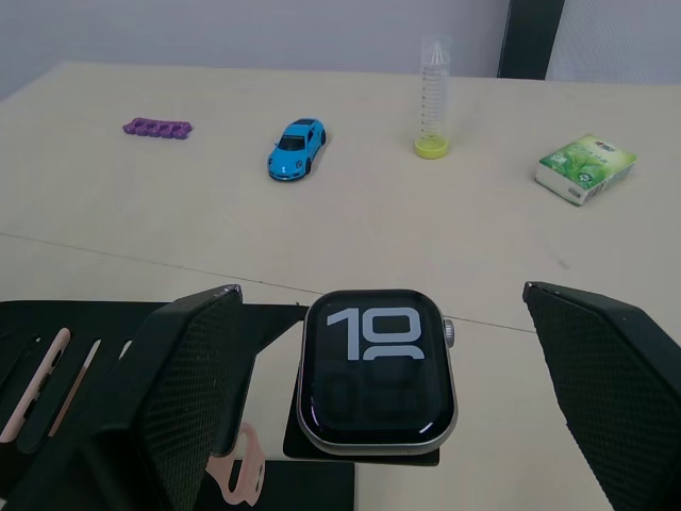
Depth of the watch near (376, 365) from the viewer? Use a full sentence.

Measured from the camera, the watch near (376, 365) is 9.6 cm away.

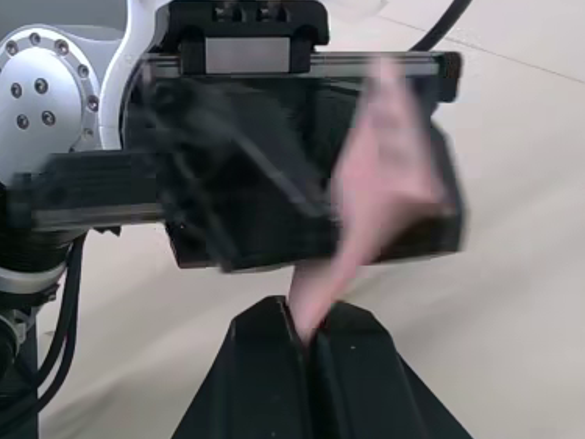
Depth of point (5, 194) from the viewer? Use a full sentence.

Measured from the camera, point (5, 194) is 23.8 cm away.

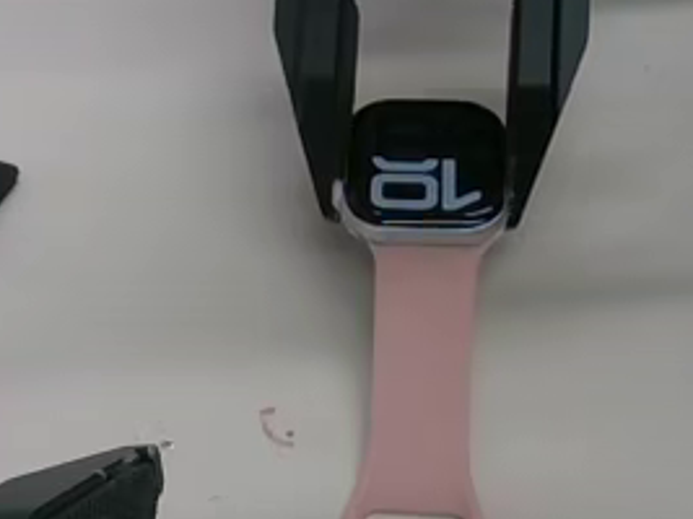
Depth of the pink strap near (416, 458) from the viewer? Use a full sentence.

Measured from the camera, the pink strap near (416, 458) is 20.1 cm away.

